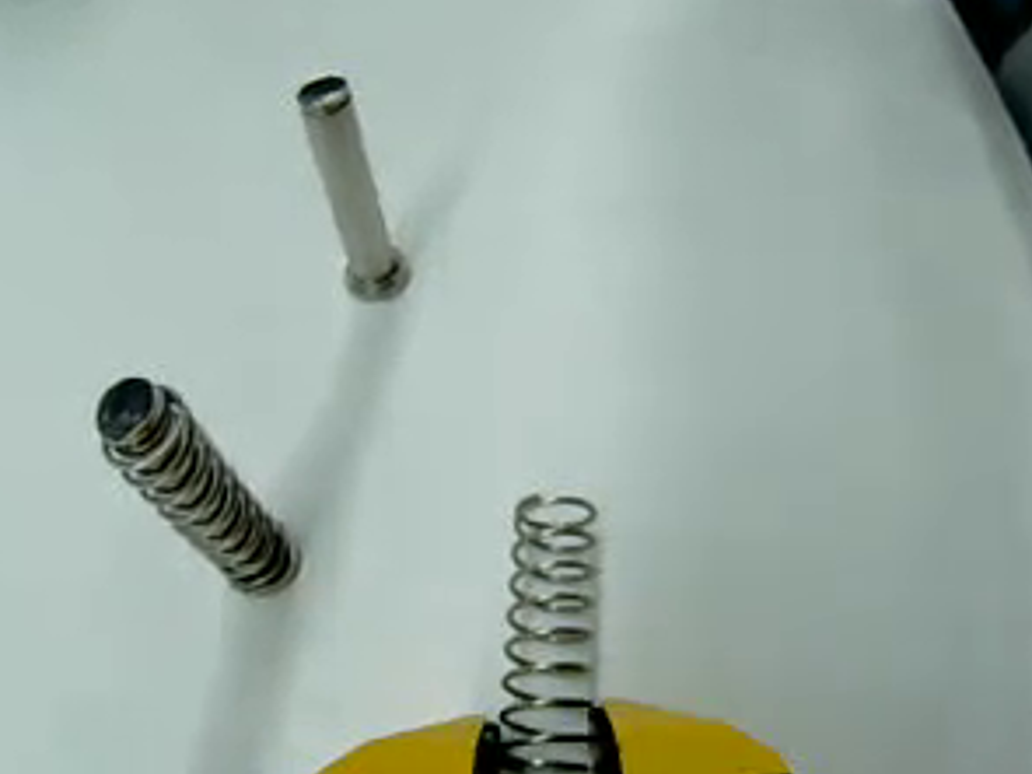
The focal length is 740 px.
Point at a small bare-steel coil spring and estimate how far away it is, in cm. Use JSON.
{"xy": [550, 586], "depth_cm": 14.0}
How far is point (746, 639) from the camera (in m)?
0.131
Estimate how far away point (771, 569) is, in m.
0.139
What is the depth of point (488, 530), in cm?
14.9
